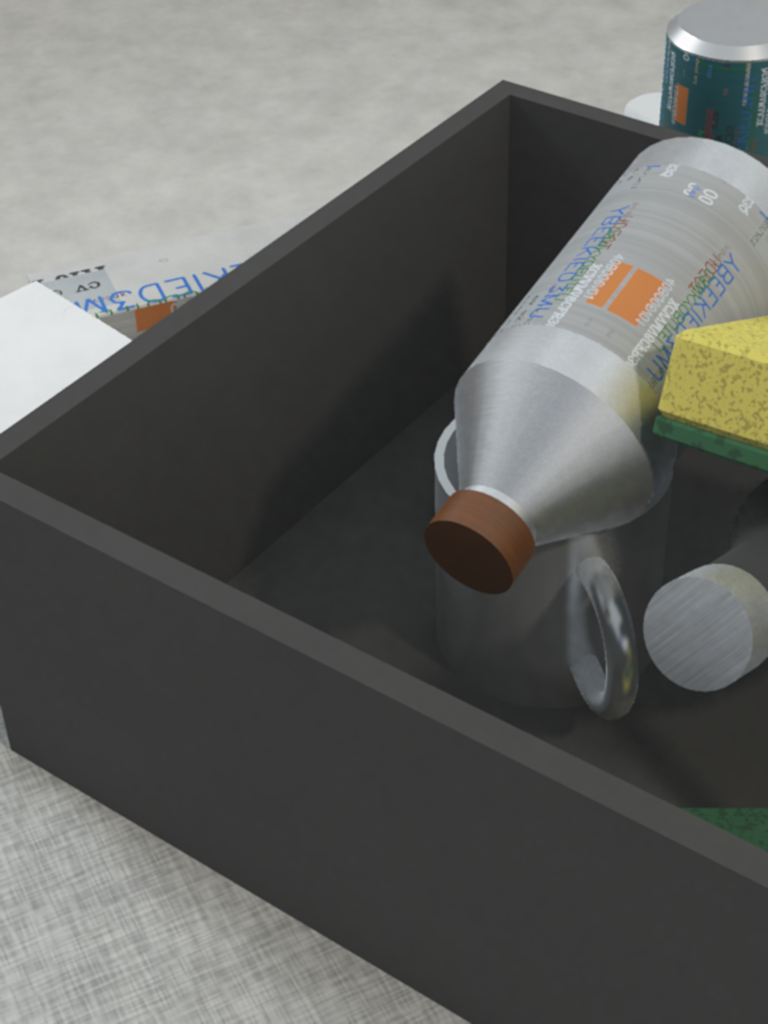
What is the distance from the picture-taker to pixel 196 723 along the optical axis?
20.16 inches

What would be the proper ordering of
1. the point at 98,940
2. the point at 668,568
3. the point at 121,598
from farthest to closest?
the point at 668,568 > the point at 98,940 > the point at 121,598

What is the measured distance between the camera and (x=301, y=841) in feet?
1.682

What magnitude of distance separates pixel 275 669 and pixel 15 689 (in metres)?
0.135

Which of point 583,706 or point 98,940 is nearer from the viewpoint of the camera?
point 98,940

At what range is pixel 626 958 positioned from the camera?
17.56 inches

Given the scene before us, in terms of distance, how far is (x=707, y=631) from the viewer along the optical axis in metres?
0.452

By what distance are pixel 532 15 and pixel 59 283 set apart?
2209mm

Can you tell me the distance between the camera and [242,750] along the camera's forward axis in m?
0.505

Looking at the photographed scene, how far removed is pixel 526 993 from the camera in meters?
0.484

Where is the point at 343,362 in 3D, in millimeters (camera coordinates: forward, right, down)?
(665, -15, -56)

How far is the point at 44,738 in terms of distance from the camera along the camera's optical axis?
1.894 ft

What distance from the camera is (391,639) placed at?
2.064 feet

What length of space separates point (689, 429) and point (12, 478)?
19.6 cm

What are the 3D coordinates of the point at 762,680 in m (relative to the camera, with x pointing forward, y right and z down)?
(0.609, 0.130, 0.058)

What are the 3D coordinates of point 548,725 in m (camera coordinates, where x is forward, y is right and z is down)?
(0.596, 0.055, 0.072)

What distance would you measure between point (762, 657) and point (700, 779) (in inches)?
5.05

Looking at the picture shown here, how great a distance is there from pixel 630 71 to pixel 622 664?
2246 millimetres

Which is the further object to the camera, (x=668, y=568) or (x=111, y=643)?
(x=668, y=568)

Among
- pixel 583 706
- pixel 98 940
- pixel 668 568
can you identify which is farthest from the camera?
pixel 668 568

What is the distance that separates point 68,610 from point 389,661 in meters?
0.140

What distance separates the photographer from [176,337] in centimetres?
57.3
